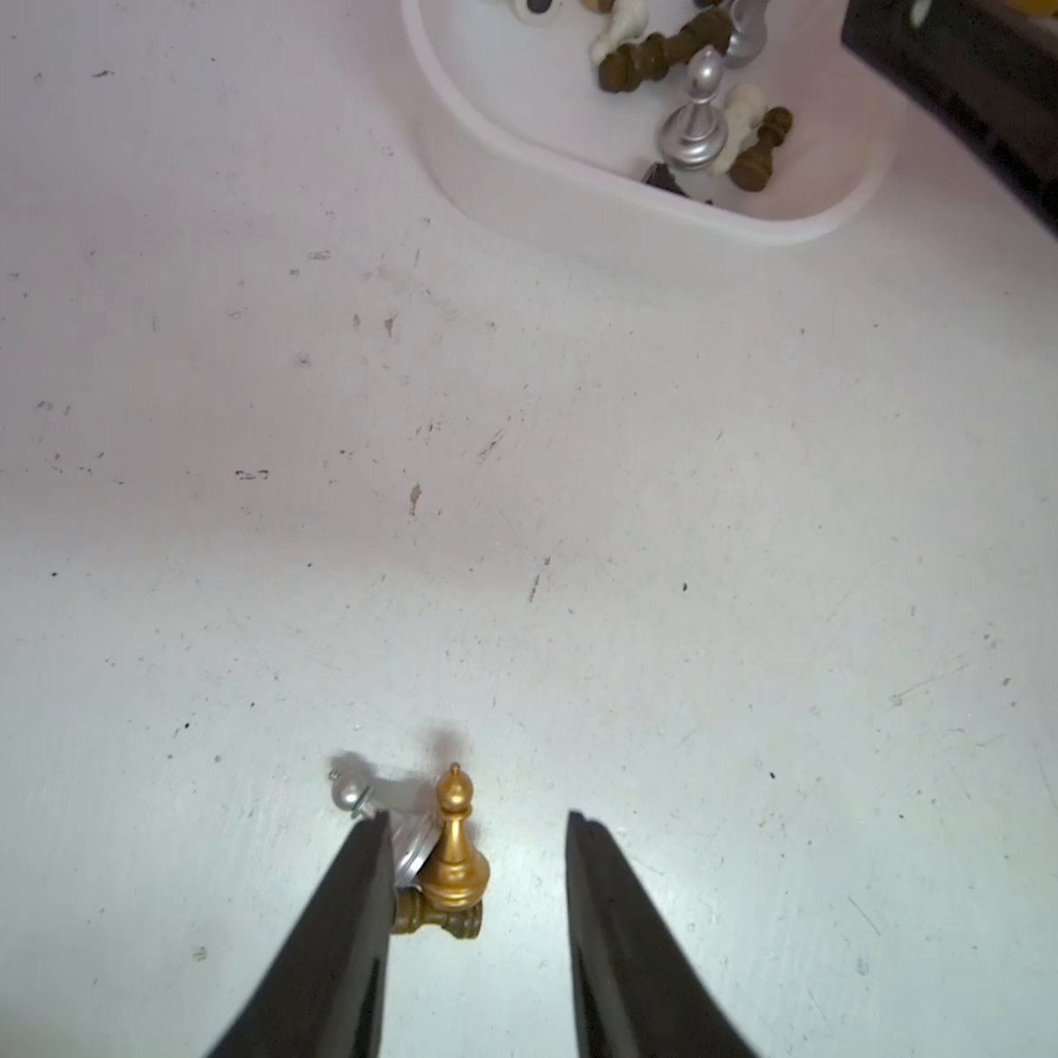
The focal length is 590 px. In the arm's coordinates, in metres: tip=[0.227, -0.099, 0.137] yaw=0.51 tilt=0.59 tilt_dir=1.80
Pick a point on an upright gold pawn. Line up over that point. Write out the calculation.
Upright gold pawn: at (454, 843)
Spot straight below the gripper: (411, 700)
Offset right in the picture ~ 0.015 m
Offset up in the picture ~ -0.045 m
Picture right, in the arm's axes = (cos(yaw), sin(yaw)) = (cos(0.51), sin(0.51)) = (0.873, 0.488)
Picture up, in the arm's axes = (-sin(yaw), cos(yaw)) = (-0.488, 0.873)
Move = offset right * picture right + offset up * picture up = 0.015 * (0.873, 0.488) + (-0.045) * (-0.488, 0.873) = (0.035, -0.032) m
New position = tip + move = (0.227, -0.099) + (0.035, -0.032) = (0.262, -0.131) m
Distance to move = sqrt(0.035**2 + (-0.032)**2) = 0.047 m
Lined up before the move (within 0.02 m)? 0.047 >= 0.02, so no
